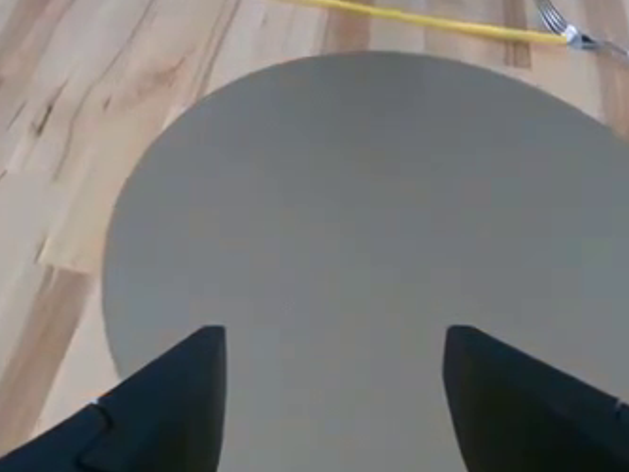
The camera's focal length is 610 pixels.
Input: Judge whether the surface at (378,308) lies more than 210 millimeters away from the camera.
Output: Yes.
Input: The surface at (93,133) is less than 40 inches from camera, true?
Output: Yes.
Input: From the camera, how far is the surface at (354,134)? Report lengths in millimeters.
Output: Maybe 429 millimeters.
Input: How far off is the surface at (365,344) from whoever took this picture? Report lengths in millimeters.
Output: The depth is 332 millimeters.
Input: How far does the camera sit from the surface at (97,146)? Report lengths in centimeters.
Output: 40.1 centimeters, roughly.
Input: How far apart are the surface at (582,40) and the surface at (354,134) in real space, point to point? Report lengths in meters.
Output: Just about 0.234 meters.
